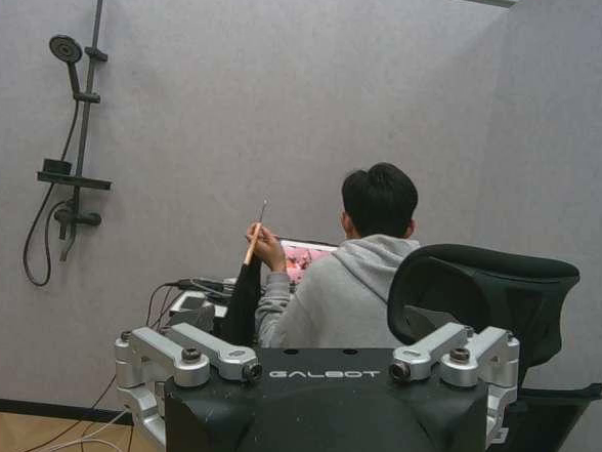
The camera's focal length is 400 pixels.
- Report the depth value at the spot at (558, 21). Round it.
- Estimated at 1.4 m.
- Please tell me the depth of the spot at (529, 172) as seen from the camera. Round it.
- 1.5 m or so.
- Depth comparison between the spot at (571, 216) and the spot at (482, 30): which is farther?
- The spot at (482, 30) is more distant.
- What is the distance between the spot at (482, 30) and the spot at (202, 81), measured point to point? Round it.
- Best guess: 1.2 m.
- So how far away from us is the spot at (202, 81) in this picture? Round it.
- About 1.7 m.
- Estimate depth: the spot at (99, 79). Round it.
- The depth is 1.7 m.
